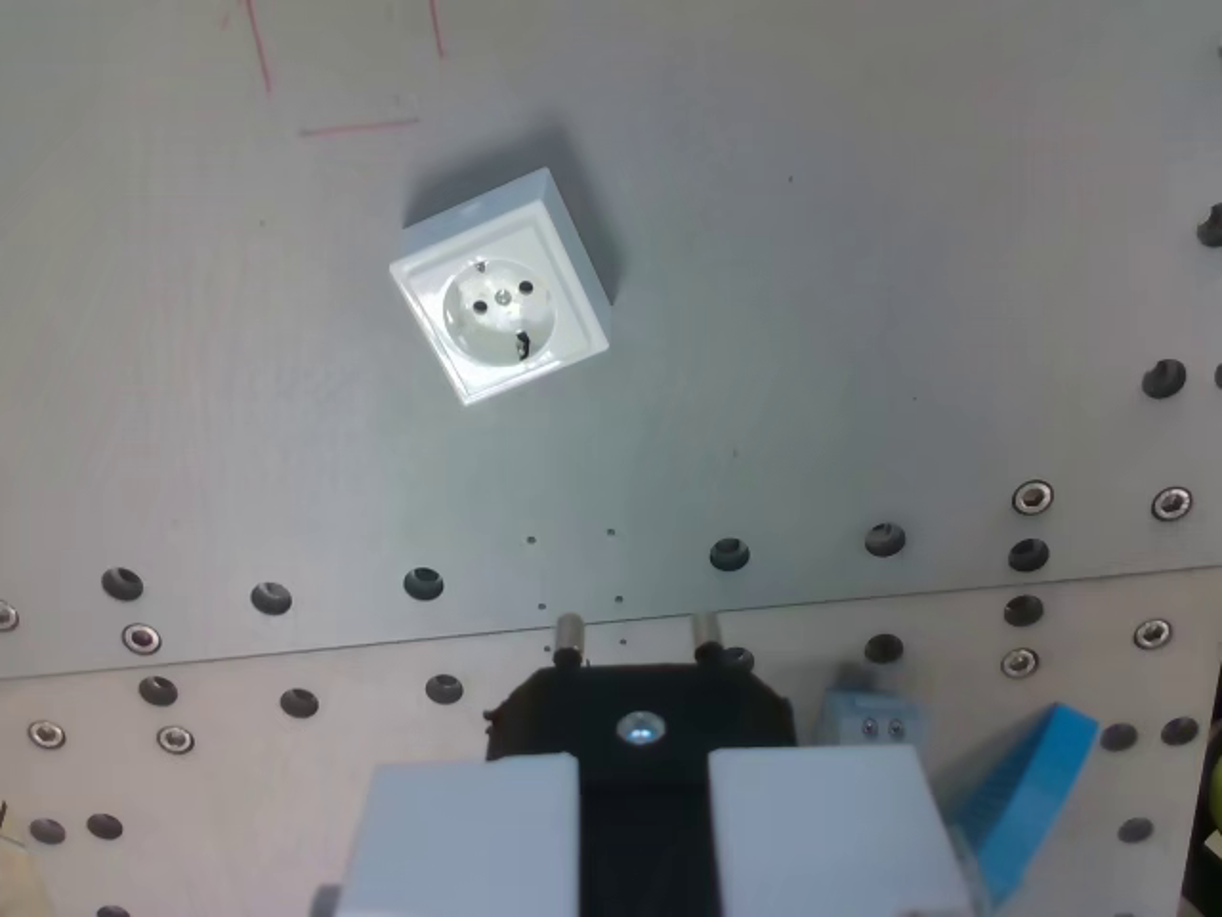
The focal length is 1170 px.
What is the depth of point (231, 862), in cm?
61.1
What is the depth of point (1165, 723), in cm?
57.4
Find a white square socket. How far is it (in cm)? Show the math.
Location: (493, 276)
Endpoints: (463, 205), (539, 378)
Size in pixels = √((539 − 463)² + (378 − 205)²) = 189 px
Physical size ≈ 7.1 cm
Distance from the camera = focal length × physical size ÷ size in pixels = 1170 × 7.1 ÷ 189 = 44.0 cm
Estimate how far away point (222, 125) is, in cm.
43.6
